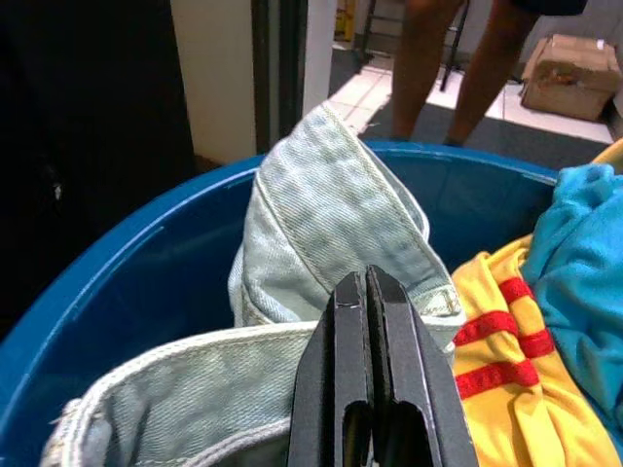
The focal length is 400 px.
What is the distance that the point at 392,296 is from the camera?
0.101m

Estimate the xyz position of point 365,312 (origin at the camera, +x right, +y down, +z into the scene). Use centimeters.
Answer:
(1.2, 2.0, 9.9)

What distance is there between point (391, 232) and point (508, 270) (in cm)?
11.6

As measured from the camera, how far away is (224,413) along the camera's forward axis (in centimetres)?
10.1

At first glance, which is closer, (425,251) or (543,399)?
(425,251)

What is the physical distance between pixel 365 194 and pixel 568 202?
0.137m

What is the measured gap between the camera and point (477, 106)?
110.5cm

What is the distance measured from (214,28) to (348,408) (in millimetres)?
990

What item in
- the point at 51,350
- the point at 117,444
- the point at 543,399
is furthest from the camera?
the point at 543,399

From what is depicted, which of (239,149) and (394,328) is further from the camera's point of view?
(239,149)

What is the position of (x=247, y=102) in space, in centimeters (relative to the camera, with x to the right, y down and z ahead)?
(-16.3, -31.5, 96.5)

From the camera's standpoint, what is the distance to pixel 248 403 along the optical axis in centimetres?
10.1

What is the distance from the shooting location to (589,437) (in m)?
0.171

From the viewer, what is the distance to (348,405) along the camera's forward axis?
0.069 metres

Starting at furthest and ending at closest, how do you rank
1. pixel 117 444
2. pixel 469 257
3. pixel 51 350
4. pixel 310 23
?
pixel 310 23 → pixel 469 257 → pixel 51 350 → pixel 117 444

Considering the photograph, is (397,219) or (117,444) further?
(397,219)

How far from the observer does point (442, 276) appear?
137mm

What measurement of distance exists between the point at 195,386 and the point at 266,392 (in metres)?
0.018

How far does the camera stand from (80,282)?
0.145 metres

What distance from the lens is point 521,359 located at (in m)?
0.188

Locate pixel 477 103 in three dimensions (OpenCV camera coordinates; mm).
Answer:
(448, -357, 1099)

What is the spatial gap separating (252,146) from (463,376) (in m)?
0.912

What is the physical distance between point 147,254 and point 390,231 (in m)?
0.105
